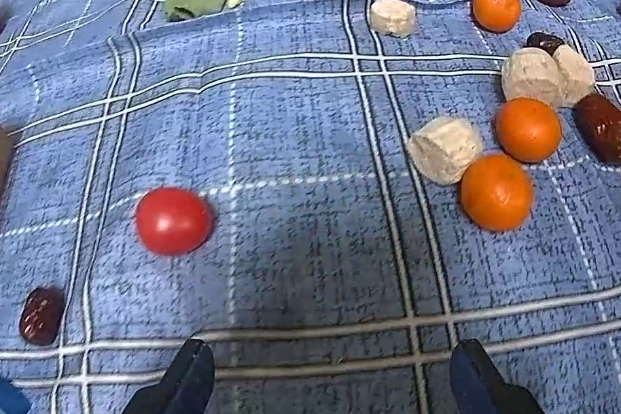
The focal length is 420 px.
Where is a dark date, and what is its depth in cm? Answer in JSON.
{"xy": [38, 324], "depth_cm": 14.7}
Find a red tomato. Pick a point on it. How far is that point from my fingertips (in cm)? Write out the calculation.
Where the fingertips would meet: at (332, 343), depth ≈ 13.1 cm
Red tomato: at (174, 220), depth ≈ 16.0 cm
Ahead = object depth − fingertip depth = 16.0 − 13.1 = 2.9 cm
Right of the fingertips ≈ -6.4 cm
Down from the fingertips ≈ -4.0 cm
Total distance = √(ahead² + right² + down²) = √(2.9² + (-6.4)² + (-4.0)²) = 8.1 cm
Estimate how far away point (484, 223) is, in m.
0.165
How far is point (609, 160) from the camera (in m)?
0.187
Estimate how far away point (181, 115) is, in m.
0.211
